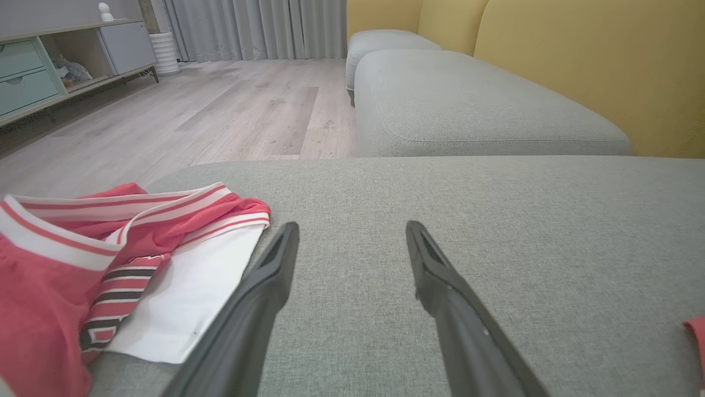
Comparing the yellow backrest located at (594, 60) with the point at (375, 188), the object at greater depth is the yellow backrest located at (594, 60).
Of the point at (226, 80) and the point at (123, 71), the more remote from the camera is the point at (226, 80).
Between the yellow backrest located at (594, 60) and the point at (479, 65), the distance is 41 cm.
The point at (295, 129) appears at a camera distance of 145 cm.
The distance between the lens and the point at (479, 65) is 102 cm.
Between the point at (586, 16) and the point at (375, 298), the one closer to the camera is the point at (375, 298).
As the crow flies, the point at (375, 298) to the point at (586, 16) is 102 cm.
